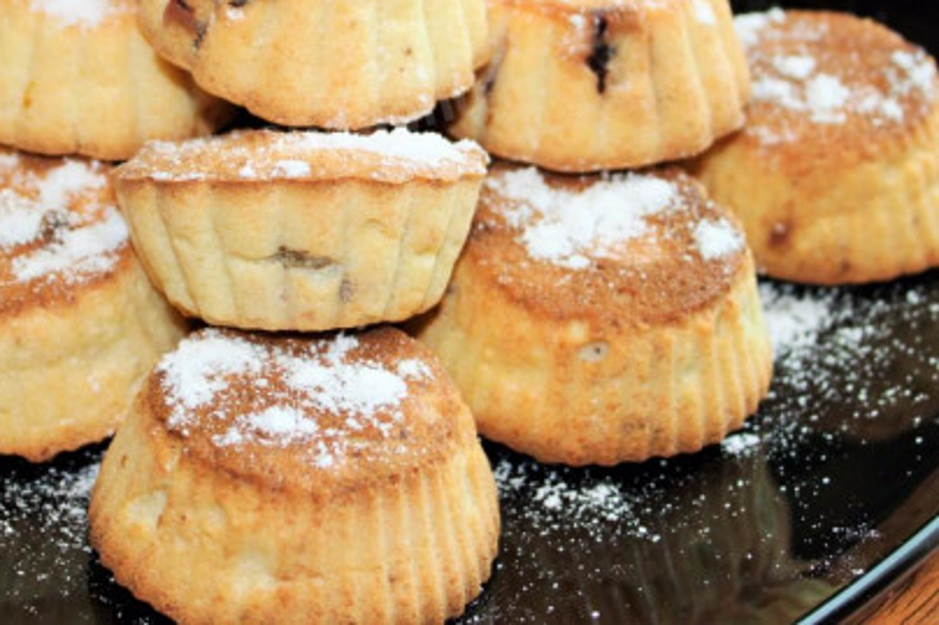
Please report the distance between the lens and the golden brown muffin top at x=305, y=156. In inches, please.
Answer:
18.1
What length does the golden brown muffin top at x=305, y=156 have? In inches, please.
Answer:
2.8
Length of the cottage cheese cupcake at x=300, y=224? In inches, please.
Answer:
2.5
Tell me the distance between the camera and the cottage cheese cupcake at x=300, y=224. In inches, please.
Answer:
18.0
